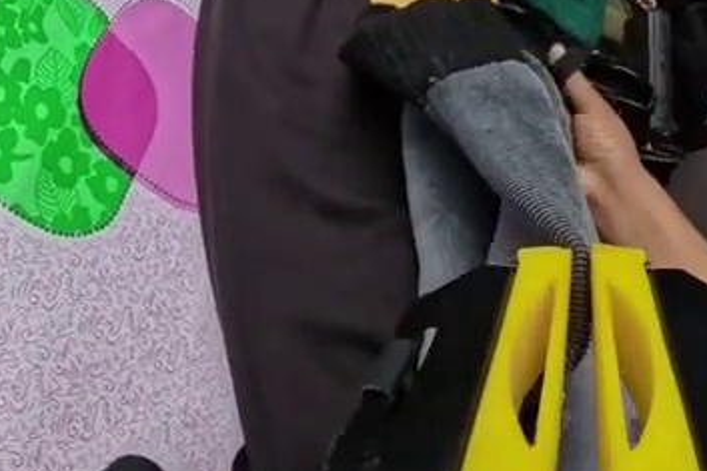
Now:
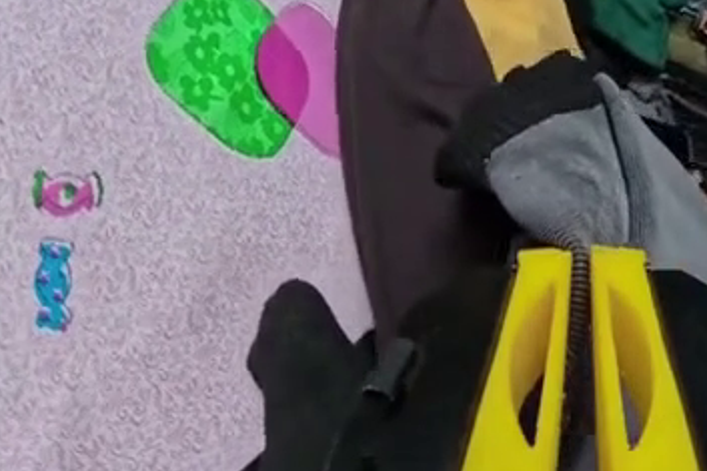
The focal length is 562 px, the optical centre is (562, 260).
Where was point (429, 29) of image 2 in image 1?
[316, 31]
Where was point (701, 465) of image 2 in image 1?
on the gripper
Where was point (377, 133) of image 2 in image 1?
[241, 187]
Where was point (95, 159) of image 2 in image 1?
out of view
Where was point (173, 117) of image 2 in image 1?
out of view
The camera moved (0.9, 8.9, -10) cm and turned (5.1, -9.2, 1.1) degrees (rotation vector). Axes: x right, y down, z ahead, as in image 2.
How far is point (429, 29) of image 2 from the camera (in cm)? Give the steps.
In image 1: (316, 31)
Lens distortion: too large to triangulate
Depth ≈ 45.6 cm
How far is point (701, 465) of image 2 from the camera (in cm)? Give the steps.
In image 1: it moves with the camera, so can't triangulate
Depth ≈ 7.6 cm
